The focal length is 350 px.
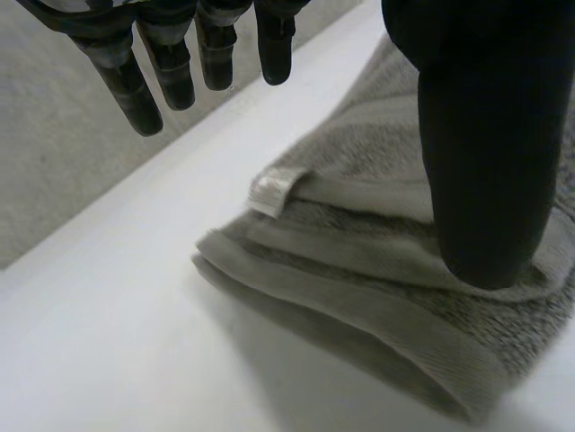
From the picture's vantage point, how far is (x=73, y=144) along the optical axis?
57.6 centimetres

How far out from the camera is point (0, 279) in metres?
0.528

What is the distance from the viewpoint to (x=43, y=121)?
0.547 meters

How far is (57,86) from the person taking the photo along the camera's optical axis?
0.546 m

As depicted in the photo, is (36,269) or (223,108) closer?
(36,269)

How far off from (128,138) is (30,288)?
28.5cm

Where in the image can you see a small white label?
(275,186)

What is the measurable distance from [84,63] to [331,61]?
0.414 meters

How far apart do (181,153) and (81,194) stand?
0.608 ft

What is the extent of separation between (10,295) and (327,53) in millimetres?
649

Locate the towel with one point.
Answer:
[359, 269]

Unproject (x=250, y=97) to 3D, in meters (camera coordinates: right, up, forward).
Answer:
(-0.071, 0.226, 0.656)

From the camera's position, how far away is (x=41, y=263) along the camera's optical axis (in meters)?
0.514

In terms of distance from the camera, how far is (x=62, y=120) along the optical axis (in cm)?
55.9

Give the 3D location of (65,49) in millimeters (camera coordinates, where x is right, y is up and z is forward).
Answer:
(-344, 262, 539)

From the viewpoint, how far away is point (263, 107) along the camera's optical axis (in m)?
0.605

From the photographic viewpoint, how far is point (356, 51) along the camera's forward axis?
62.7 cm
